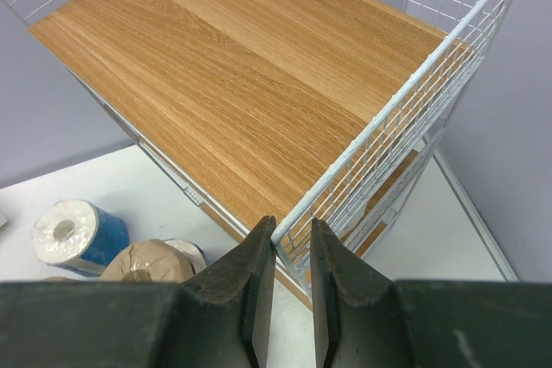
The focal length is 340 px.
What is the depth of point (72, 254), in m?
0.522
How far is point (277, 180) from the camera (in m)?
0.203
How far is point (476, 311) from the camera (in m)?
0.031
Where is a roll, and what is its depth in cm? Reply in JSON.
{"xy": [79, 239], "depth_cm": 53.0}
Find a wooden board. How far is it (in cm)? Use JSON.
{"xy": [249, 78], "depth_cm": 23.8}
